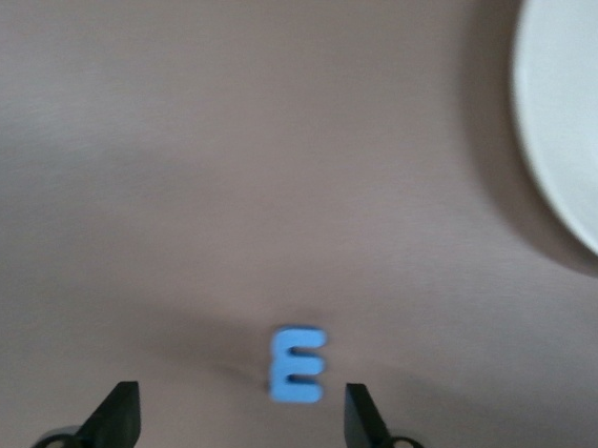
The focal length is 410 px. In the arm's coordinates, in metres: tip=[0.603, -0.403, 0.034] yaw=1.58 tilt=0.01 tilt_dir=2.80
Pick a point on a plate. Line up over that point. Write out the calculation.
Plate: pixel (556, 46)
Spot straight below the gripper: (246, 375)
Offset right in the picture ≈ 0.135 m
Offset up in the picture ≈ 0.149 m
Picture right, in the arm's axes = (cos(yaw), sin(yaw)) = (cos(1.58), sin(1.58)) = (-0.009, 1.000)
Picture up, in the arm's axes = (-sin(yaw), cos(yaw)) = (-1.000, -0.009)
Move = offset right × picture right + offset up × picture up = 0.135 × (-0.009, 1.000) + 0.149 × (-1.000, -0.009) = (-0.150, 0.134) m
Goal = tip + move = (0.603, -0.403) + (-0.150, 0.134) = (0.453, -0.269) m
Distance to move = √((-0.150)² + 0.134²) = 0.201 m
Lined up before the move (within 0.02 m)? 0.201 ≥ 0.02, so no
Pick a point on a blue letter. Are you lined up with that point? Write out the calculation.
Blue letter: pixel (290, 363)
Spot straight below the gripper: (246, 375)
Offset right in the picture ≈ 0.022 m
Offset up in the picture ≈ 0.008 m
Picture right, in the arm's axes = (cos(yaw), sin(yaw)) = (cos(1.58), sin(1.58)) = (-0.009, 1.000)
Picture up, in the arm's axes = (-sin(yaw), cos(yaw)) = (-1.000, -0.009)
Move = offset right × picture right + offset up × picture up = 0.022 × (-0.009, 1.000) + 0.008 × (-1.000, -0.009) = (-0.008, 0.022) m
Goal = tip + move = (0.603, -0.403) + (-0.008, 0.022) = (0.595, -0.381) m
Distance to move = √((-0.008)² + 0.022²) = 0.023 m
Lined up (within 0.02 m)? 0.023 ≥ 0.02, so no
